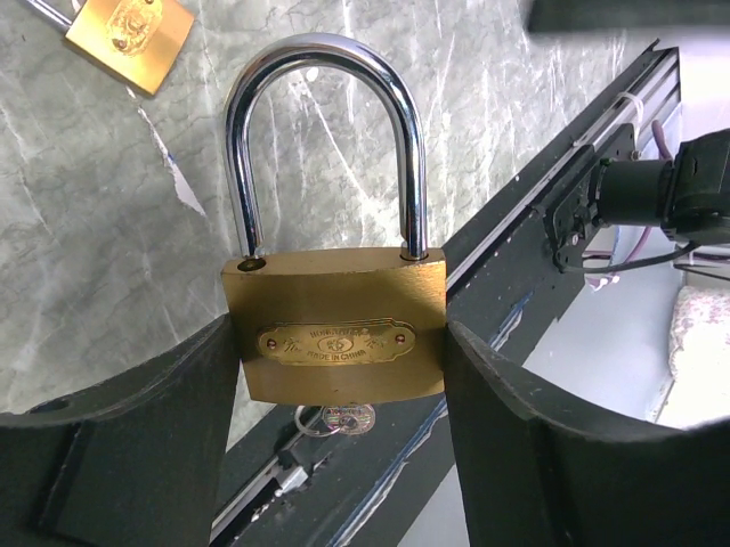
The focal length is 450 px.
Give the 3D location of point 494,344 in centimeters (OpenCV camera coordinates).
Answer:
(10.6, 5.5, 36.2)

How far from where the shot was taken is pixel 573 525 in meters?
0.061

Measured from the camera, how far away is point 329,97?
23.0cm

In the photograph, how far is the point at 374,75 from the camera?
0.110 metres

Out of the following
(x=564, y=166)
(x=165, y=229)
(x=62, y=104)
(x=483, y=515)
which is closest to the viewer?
(x=483, y=515)

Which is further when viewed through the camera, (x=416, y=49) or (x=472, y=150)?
(x=472, y=150)

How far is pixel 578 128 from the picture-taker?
436 millimetres

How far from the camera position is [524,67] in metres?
0.347

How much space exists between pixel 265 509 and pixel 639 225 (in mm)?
405

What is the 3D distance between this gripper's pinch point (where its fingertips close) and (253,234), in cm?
4.3

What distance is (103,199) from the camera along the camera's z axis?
0.168 m

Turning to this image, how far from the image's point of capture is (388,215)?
26.9 cm

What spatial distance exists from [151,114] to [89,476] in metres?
0.153

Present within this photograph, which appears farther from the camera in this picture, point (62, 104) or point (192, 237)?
point (192, 237)

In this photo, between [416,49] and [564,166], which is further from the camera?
[564,166]

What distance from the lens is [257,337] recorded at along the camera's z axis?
13.8 centimetres

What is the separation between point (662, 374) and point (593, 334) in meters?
0.362

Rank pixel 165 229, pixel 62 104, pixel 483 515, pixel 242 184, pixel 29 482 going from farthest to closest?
1. pixel 165 229
2. pixel 62 104
3. pixel 242 184
4. pixel 483 515
5. pixel 29 482

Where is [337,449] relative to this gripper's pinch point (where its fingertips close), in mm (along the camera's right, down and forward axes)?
(-10, 86, 116)

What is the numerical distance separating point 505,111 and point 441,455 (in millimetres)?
264

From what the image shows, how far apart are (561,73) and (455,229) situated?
0.196 m

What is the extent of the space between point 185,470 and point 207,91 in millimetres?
155

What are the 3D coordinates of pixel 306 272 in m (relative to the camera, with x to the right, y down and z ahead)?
(-0.016, -0.001, 0.129)

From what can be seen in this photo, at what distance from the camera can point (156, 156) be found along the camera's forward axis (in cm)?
17.9

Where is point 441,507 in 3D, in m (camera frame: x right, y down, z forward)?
(0.061, 0.180, 0.345)

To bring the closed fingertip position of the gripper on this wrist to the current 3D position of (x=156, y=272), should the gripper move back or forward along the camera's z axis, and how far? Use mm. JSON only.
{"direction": "forward", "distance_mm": 36}

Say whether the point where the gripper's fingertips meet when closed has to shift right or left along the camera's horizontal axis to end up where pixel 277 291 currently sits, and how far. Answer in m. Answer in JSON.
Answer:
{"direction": "left", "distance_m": 0.019}
